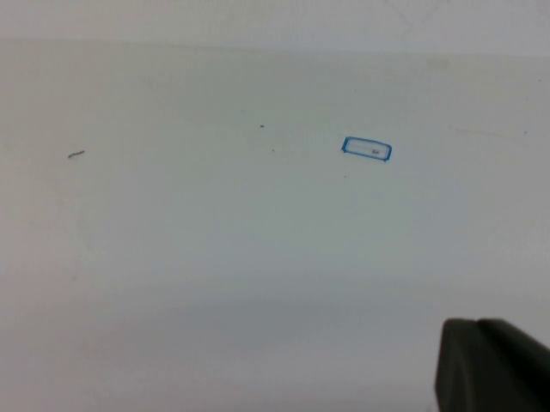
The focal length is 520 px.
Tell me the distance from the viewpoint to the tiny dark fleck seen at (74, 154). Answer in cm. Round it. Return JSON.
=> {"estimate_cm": 40}
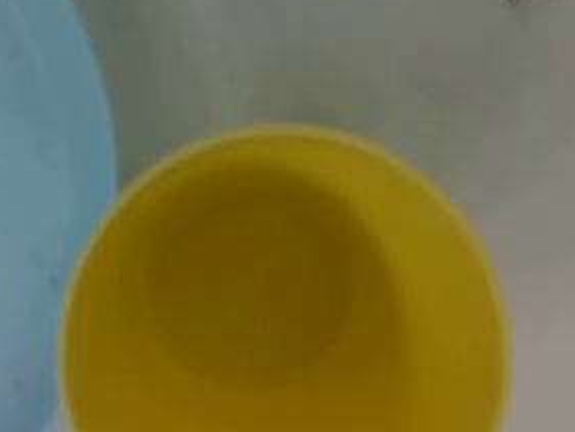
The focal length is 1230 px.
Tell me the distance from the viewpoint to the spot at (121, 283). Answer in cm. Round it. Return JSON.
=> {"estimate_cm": 28}
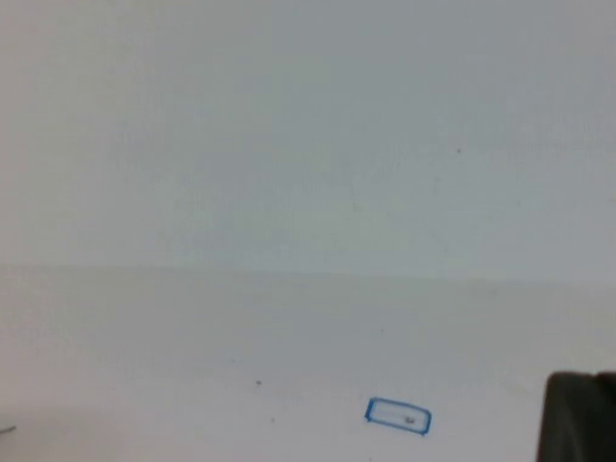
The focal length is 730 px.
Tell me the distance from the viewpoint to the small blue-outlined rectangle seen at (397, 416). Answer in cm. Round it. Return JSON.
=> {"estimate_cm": 46}
